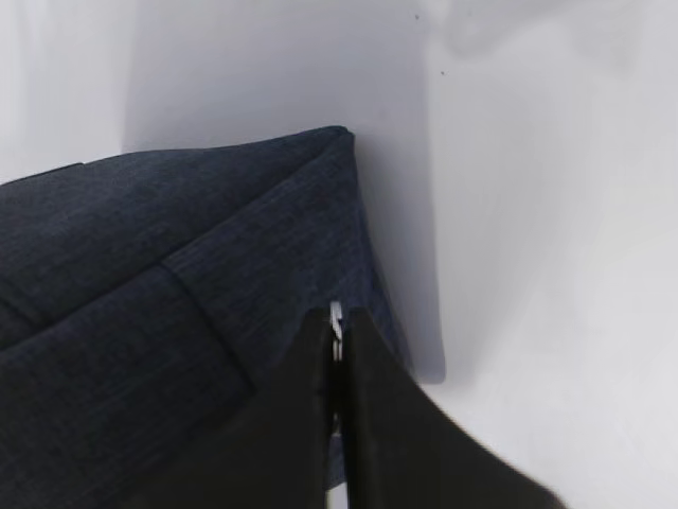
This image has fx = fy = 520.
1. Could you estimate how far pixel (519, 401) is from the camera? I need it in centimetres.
19.7 cm
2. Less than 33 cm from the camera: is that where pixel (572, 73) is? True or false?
true
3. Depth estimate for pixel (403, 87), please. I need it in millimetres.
178 mm
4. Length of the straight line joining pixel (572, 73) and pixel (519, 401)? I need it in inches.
4.7 in
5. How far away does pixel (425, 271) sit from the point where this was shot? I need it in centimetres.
20.3 cm
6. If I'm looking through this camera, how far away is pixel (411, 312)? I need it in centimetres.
21.6 cm
